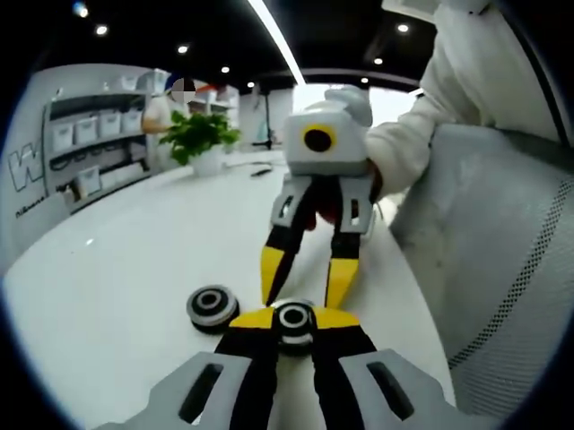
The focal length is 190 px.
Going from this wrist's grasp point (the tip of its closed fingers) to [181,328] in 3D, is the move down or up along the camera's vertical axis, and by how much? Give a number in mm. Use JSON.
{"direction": "down", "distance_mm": 32}

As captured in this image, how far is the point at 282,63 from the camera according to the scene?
134.02 inches

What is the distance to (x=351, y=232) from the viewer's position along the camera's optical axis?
145mm

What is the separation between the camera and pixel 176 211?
0.365 metres

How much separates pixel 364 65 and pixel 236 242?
16.276 ft

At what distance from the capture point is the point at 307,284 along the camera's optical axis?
174mm

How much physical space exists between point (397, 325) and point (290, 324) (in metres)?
0.088

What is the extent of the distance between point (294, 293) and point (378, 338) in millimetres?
84

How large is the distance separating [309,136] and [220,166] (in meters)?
0.747

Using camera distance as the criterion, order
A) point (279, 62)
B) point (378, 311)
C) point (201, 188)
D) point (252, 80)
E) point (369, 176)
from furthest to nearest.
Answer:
point (252, 80)
point (279, 62)
point (201, 188)
point (369, 176)
point (378, 311)

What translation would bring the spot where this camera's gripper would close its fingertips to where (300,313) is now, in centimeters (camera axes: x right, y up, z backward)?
(0.3, -0.7, -0.6)

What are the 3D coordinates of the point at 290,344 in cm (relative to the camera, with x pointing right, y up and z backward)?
(-0.1, -7.9, -10.2)

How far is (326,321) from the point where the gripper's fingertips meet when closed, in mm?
34

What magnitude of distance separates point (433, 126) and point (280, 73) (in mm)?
5008

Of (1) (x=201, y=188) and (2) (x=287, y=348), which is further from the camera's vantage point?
(1) (x=201, y=188)

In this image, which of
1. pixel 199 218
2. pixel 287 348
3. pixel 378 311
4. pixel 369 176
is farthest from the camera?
pixel 199 218

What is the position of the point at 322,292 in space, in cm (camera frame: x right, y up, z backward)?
(2.9, -6.7, -16.4)

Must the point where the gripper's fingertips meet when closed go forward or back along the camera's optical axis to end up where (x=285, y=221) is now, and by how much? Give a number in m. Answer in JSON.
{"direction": "forward", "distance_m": 0.053}

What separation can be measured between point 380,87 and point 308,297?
5879 mm

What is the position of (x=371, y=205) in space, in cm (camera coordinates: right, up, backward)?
(6.9, 1.2, -15.4)

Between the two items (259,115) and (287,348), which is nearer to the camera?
(287,348)

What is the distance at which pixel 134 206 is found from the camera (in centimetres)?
43.3

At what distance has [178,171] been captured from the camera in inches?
39.73

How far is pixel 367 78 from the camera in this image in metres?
3.755

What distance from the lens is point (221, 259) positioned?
0.213 meters

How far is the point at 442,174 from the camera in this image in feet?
0.661
